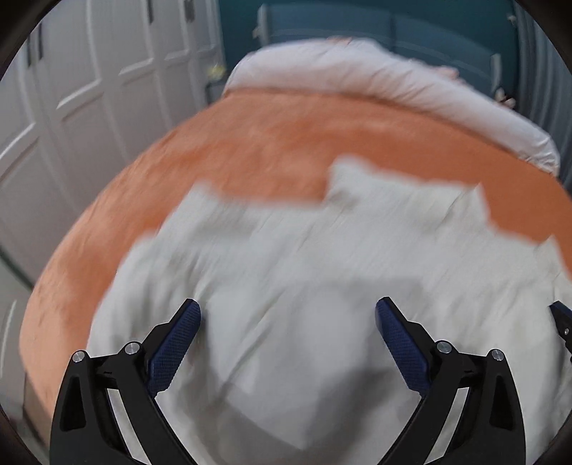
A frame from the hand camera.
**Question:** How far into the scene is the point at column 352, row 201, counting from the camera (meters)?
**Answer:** 0.203 m

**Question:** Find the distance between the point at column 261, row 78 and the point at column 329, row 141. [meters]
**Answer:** 0.568 m

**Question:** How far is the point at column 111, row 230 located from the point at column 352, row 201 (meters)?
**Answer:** 0.328 m

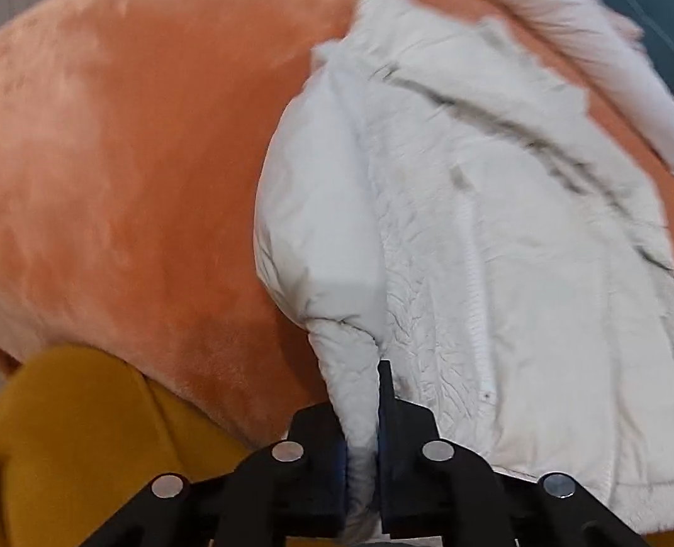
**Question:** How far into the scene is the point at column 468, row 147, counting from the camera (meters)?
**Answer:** 0.312 m

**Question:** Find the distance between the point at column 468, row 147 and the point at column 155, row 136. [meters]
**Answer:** 0.252 m

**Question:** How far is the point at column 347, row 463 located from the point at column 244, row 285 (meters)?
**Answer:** 0.149 m

